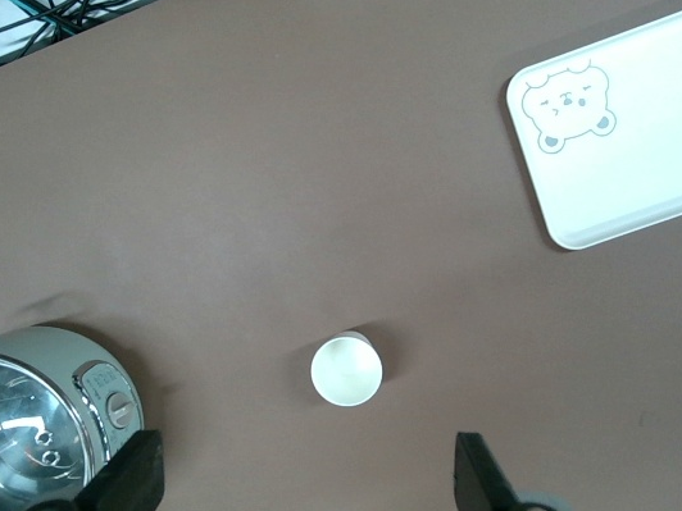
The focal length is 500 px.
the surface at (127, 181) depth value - 0.623 m.
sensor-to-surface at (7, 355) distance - 0.514 m.
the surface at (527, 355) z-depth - 0.606 m.
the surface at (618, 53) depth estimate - 0.579 m.
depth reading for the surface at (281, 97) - 0.607 m.
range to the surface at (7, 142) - 0.628 m.
